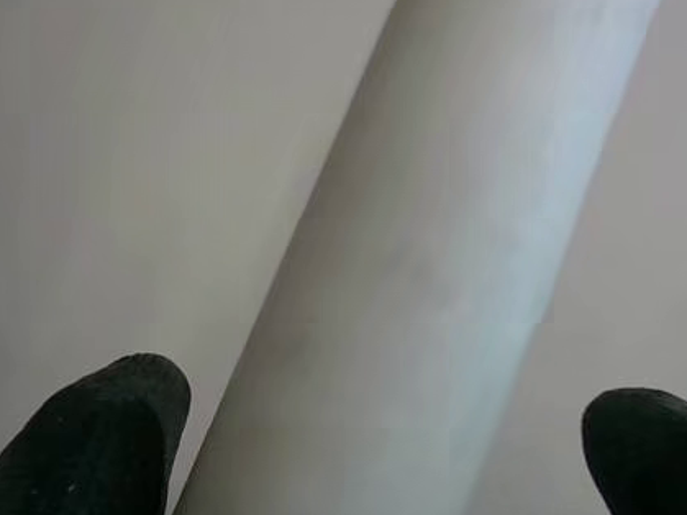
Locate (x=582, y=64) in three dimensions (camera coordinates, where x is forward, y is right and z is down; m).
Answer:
(0.092, 0.032, -0.026)

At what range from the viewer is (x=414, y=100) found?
0.088 meters

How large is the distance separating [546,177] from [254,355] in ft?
0.147

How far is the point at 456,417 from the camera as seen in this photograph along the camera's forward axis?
0.266ft

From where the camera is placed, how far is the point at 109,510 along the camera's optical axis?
69mm

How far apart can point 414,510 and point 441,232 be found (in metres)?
0.033

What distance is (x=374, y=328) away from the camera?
0.263 ft

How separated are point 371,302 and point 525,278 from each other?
0.068 ft

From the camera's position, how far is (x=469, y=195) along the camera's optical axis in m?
0.082

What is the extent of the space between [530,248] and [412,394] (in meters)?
0.024

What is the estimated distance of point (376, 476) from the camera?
0.076 metres

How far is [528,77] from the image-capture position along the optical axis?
8.7cm

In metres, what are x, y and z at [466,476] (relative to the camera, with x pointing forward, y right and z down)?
(0.082, 0.015, 0.028)

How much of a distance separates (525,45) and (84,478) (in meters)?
0.073

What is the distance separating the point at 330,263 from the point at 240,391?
2.1 cm

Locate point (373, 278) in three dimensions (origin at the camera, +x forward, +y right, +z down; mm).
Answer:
(81, 3, 3)

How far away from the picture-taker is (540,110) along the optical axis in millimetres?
85

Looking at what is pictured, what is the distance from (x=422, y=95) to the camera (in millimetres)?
88
